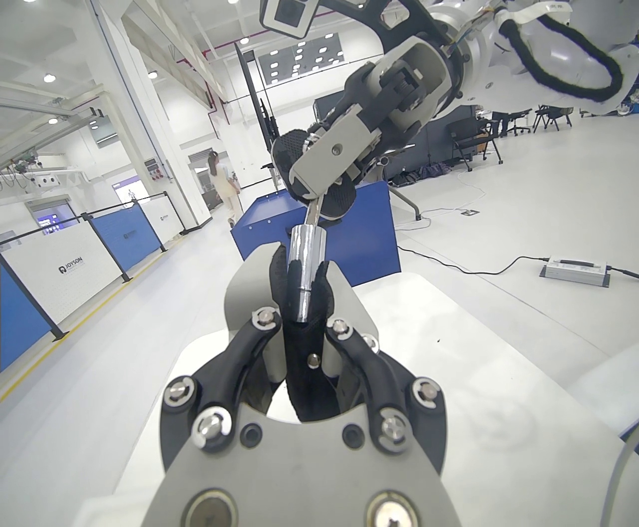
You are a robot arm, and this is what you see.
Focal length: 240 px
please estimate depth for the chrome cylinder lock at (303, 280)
approx. 0.4 feet
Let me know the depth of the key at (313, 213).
approx. 0.4 feet
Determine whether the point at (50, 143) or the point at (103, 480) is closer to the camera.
the point at (103, 480)
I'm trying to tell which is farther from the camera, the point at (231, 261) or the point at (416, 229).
the point at (231, 261)
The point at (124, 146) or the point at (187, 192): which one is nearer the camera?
the point at (124, 146)
